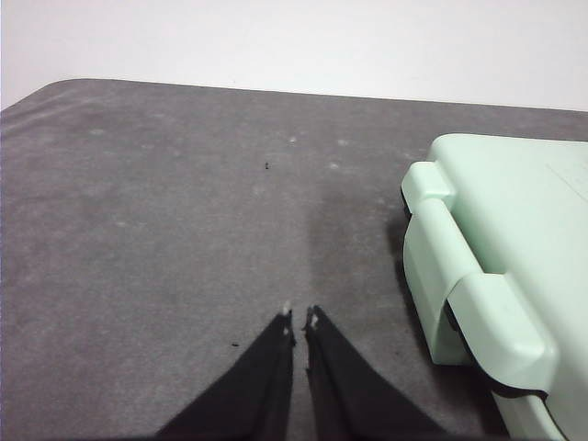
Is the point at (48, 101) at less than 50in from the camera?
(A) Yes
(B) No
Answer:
(A) Yes
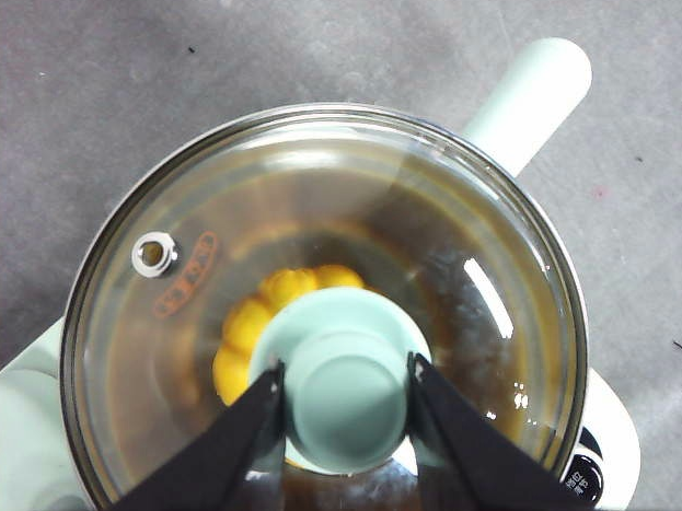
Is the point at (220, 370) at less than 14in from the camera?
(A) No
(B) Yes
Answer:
(B) Yes
